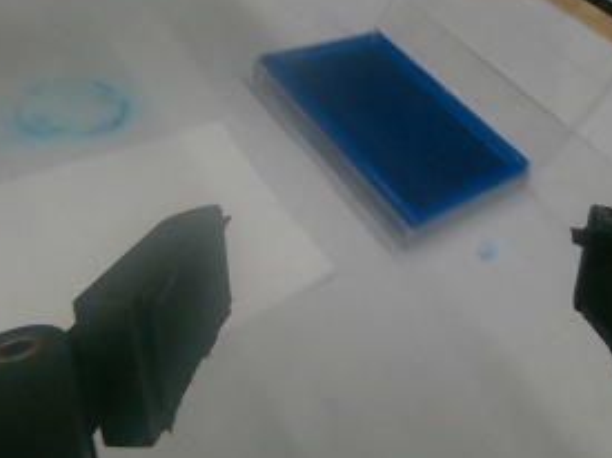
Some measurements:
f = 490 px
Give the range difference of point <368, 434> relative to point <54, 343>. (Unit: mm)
97
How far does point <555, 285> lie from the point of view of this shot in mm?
210
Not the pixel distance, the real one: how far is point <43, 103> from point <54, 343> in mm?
217
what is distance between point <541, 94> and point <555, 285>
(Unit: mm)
160
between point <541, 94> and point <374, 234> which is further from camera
point <541, 94>
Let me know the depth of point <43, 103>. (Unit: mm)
247
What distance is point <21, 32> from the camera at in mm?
279
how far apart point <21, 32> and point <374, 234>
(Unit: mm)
224
